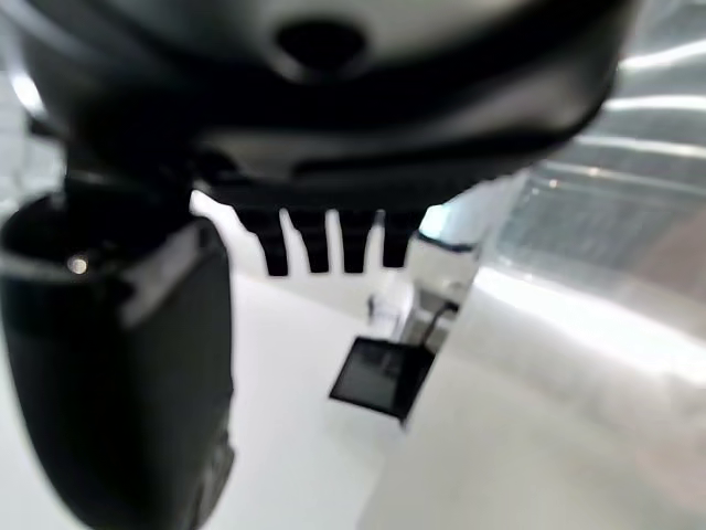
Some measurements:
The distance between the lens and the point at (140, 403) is 6.5 cm.
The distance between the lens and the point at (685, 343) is 18.1 cm.
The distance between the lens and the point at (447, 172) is 6.2 cm.
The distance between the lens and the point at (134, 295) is 6.0 cm.
